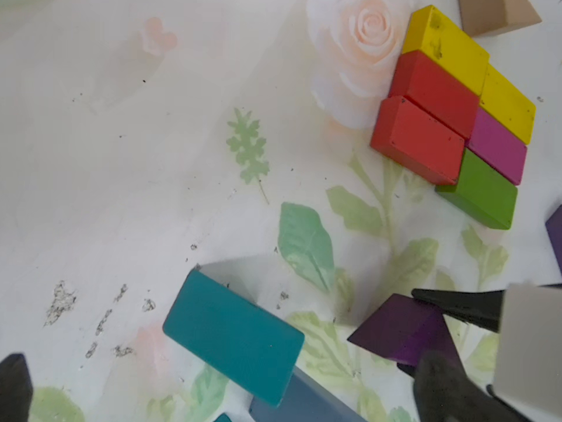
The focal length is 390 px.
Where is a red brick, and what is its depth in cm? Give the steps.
Pixel: (412, 138)
Opposite edges: (404, 166), (433, 117)
Size in pixels = √((433 - 404)² + (166 - 117)²) = 57 px
Physical size ≈ 3.3 cm
Depth = focal length · physical size / size in pixels = 390 · 3.3 / 57 = 22.6 cm
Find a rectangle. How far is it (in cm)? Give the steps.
Pixel: (245, 343)
Opposite edges: (174, 302), (292, 371)
Size in pixels = √((292 - 174)² + (371 - 302)²) = 137 px
Physical size ≈ 5.7 cm
Depth = focal length · physical size / size in pixels = 390 · 5.7 / 137 = 16.2 cm
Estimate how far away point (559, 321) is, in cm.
10.3
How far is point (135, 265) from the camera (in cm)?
17.2
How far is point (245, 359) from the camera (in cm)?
16.1
